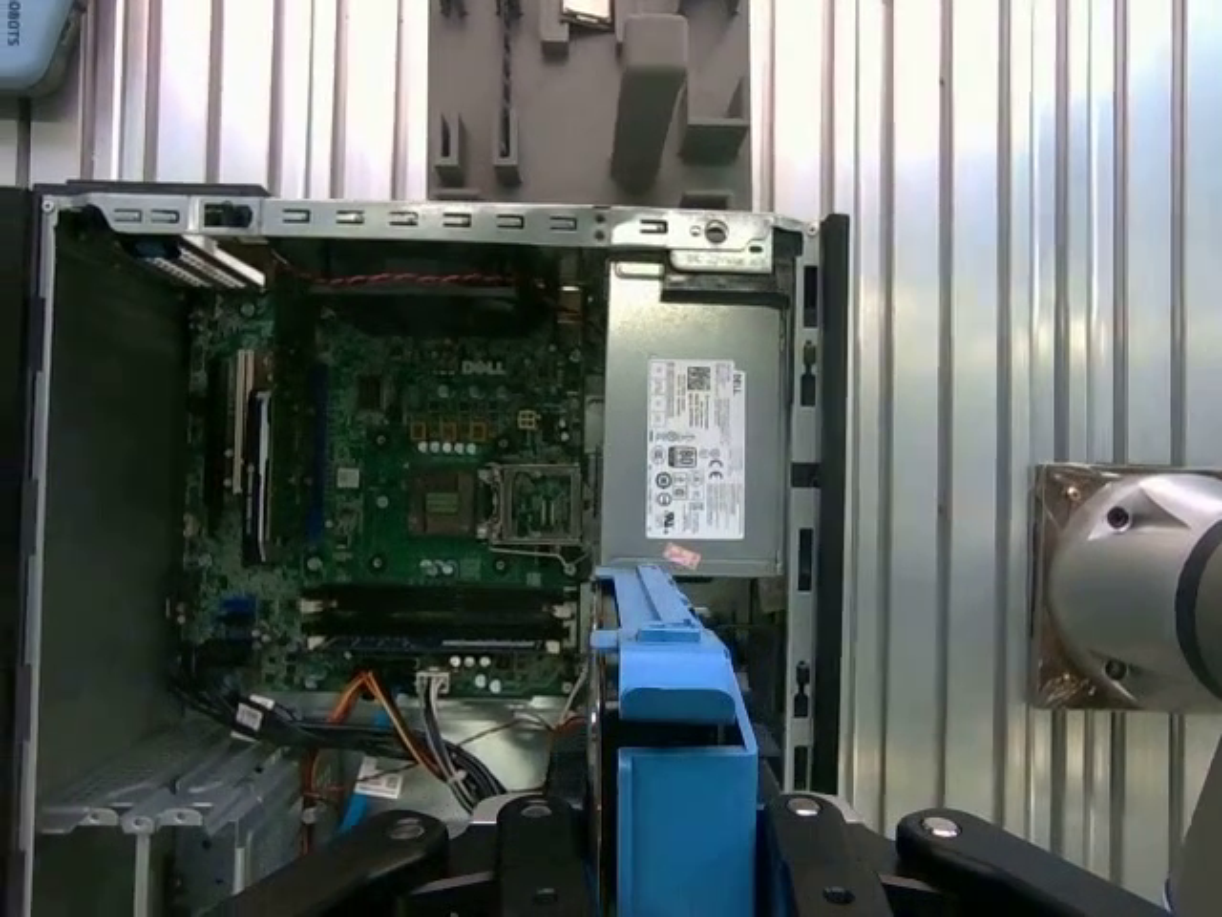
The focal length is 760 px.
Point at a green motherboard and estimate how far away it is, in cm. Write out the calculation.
Pixel: (388, 482)
Endpoints: (187, 484), (587, 500)
Size in the image = √((587 − 187)² + (500 − 484)²) = 400 px
Actual size ≈ 24.6 cm
Distance from the camera = focal length × actual size ÷ size in the image = 760 × 24.6 ÷ 400 = 46.7 cm
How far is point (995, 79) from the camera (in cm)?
50.1
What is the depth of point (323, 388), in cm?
46.0
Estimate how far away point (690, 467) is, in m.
0.328
